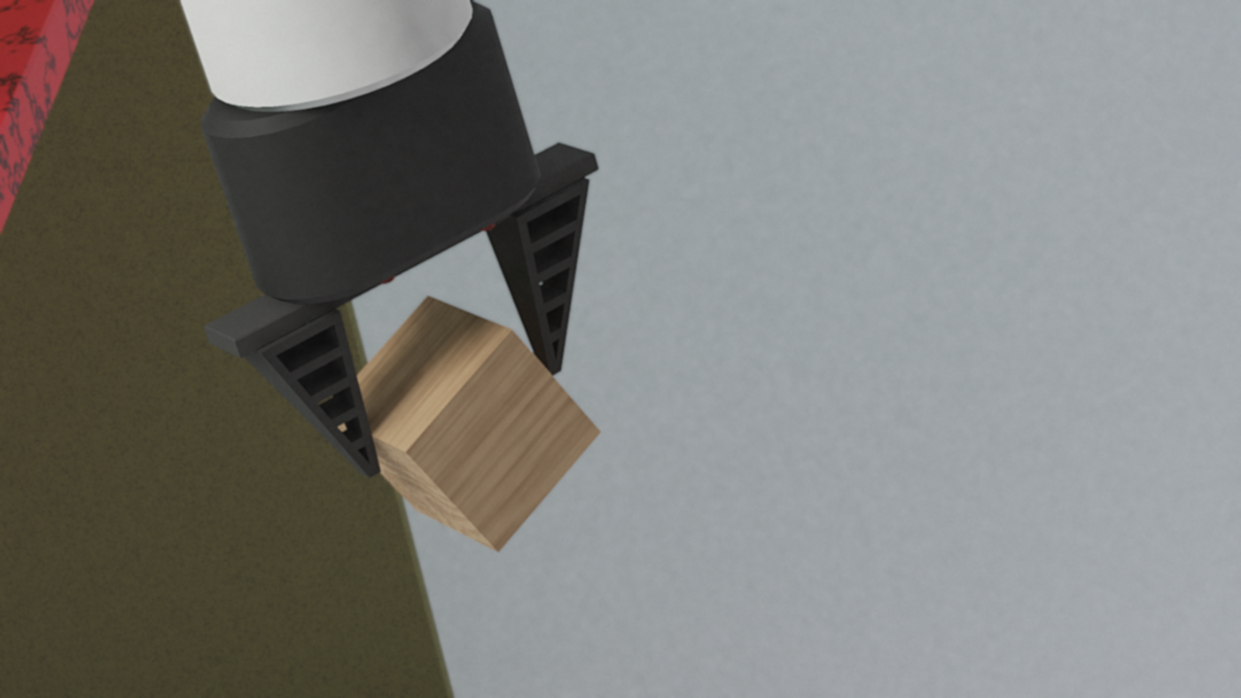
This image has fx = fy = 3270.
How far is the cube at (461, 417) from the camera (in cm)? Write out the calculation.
True size ≈ 6.5 cm
Edges: (381, 347), (548, 493)
Apparent size = sqrt((548 - 381)^2 + (493 - 347)^2) = 222 px
Depth = focal length * true size / apparent size = 3270 * 6.5 / 222 = 95.7 cm
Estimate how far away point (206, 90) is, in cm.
204.2
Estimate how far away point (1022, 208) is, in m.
2.81
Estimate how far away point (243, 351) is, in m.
0.89
